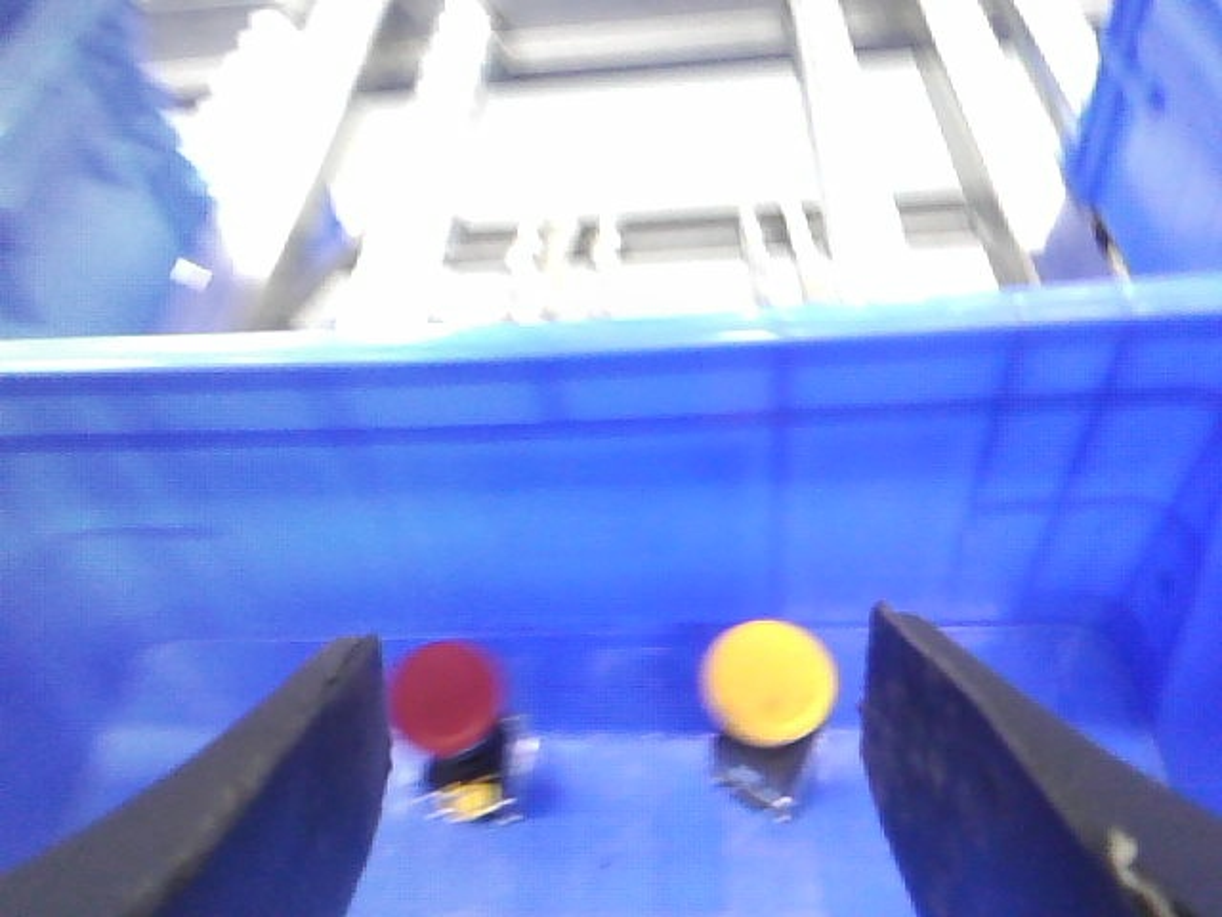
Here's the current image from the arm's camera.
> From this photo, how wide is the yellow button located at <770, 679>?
41 mm
